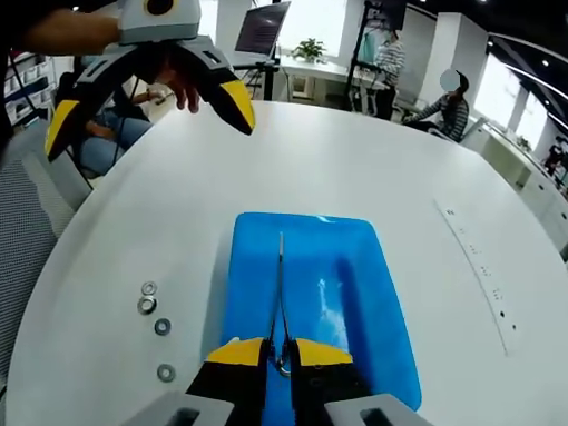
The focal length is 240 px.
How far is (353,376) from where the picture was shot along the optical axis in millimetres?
66

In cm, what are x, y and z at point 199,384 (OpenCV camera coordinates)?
(-2.8, 5.6, 5.8)

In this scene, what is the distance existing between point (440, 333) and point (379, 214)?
180 millimetres

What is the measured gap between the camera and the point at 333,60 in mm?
3355

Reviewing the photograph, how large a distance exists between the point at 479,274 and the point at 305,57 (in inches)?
122.43

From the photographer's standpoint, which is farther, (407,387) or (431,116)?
(431,116)

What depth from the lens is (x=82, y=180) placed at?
0.270 m

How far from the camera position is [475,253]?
273mm

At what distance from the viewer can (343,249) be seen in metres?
0.224

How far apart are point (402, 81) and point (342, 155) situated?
13.244ft

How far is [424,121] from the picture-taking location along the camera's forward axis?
5.783ft

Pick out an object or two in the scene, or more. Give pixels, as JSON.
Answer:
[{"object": "tweezers", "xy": [280, 285]}]

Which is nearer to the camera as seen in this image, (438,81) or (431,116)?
(431,116)

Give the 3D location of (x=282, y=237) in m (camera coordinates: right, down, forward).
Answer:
(-0.002, 0.022, 0.211)

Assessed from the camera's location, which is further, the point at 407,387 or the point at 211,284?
the point at 211,284

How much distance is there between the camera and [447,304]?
20.5cm

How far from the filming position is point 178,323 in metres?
0.166

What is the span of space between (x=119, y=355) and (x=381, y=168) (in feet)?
1.554
